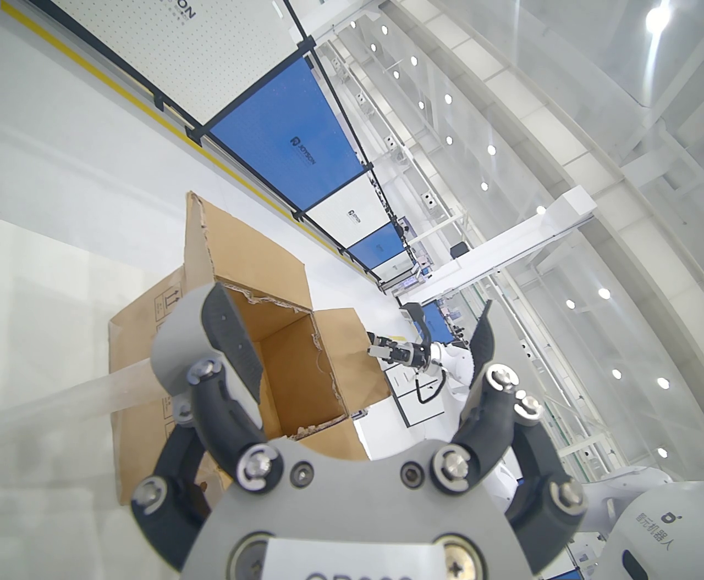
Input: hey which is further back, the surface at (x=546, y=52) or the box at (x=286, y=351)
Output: That would be the surface at (x=546, y=52).
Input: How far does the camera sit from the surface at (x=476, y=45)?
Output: 5.42 meters from the camera.
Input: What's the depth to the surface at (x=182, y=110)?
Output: The depth is 1.78 meters.
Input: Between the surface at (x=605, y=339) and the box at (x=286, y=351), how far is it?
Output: Approximately 7.49 meters.
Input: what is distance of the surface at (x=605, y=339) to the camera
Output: Depth: 5.44 meters.
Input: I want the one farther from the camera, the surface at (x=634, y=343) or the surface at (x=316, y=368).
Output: That's the surface at (x=634, y=343).
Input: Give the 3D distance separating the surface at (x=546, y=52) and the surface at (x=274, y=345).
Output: roughly 6.84 meters
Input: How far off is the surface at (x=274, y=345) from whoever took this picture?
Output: The depth is 0.59 meters.
